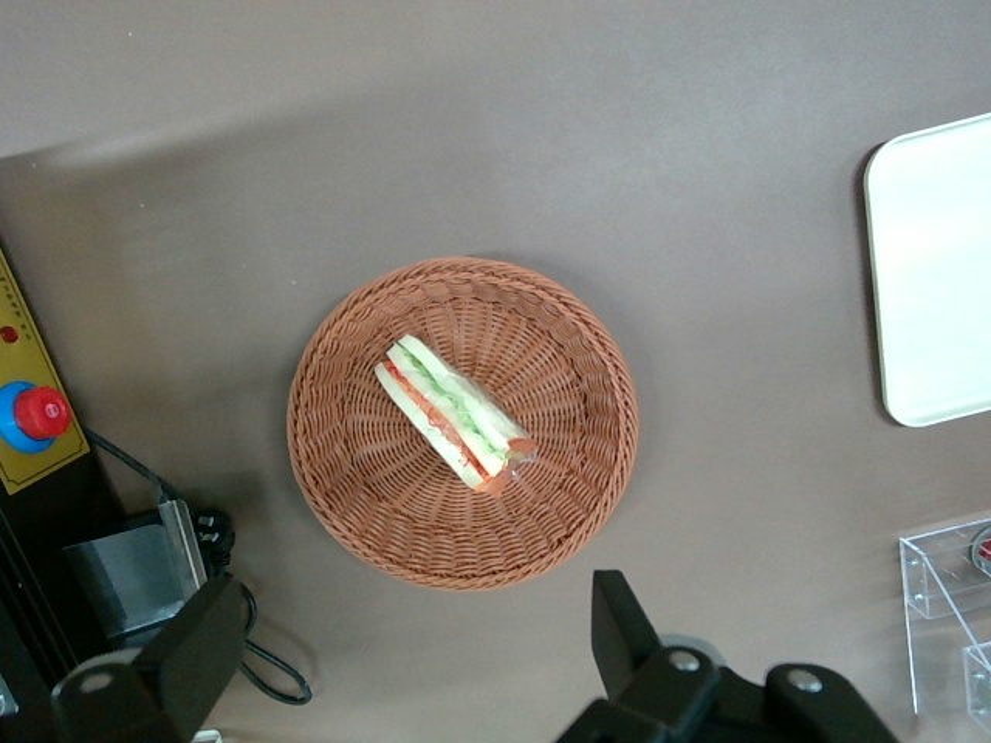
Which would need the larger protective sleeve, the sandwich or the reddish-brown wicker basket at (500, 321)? the reddish-brown wicker basket
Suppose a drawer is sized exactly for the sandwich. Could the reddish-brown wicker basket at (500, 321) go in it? no
